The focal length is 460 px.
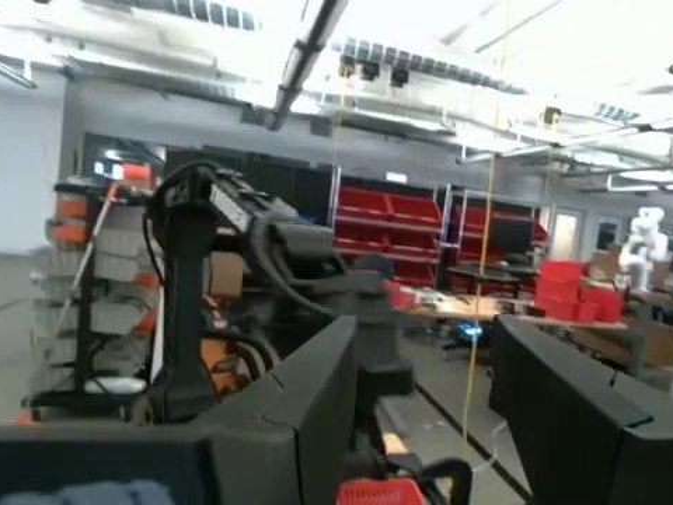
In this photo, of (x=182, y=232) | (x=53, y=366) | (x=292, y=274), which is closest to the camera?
(x=292, y=274)

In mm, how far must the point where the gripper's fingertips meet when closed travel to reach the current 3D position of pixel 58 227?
2626

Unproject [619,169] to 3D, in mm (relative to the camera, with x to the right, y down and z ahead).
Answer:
(3173, -940, 4787)

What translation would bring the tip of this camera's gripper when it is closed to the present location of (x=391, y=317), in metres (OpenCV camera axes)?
(0.027, 0.037, 0.281)

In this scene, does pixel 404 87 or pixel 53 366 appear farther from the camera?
pixel 404 87

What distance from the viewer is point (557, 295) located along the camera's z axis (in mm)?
2733

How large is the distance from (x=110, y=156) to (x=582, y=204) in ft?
17.228

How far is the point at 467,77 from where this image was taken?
4.253 m

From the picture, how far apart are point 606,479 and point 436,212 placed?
4.689 m

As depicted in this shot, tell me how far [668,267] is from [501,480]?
2.095m

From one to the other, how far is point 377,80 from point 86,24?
278.7cm

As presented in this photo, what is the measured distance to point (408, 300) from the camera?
2.643m

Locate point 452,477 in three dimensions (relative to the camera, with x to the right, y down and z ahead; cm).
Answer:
(18.1, 35.1, 68.8)

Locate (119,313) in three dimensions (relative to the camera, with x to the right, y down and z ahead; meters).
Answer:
(-1.147, 0.326, 2.523)

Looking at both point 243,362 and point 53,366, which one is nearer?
point 53,366

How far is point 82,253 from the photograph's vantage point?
2.370 m

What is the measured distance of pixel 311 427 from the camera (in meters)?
0.064

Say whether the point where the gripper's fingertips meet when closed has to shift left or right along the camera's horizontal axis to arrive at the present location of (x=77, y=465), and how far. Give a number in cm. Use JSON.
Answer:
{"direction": "left", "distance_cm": 4.1}

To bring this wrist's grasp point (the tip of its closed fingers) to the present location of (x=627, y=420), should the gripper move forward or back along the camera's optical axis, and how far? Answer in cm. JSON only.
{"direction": "back", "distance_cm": 5.2}

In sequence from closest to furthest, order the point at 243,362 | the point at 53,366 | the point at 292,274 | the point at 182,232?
1. the point at 292,274
2. the point at 182,232
3. the point at 53,366
4. the point at 243,362

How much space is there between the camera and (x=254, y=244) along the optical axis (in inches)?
15.76

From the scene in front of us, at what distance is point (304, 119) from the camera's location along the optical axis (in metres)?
5.155

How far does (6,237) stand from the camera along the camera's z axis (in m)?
5.320

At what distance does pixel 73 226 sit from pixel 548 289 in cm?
269.9

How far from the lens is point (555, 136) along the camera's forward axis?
4705 millimetres

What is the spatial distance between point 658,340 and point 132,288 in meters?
3.591

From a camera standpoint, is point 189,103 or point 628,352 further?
point 189,103
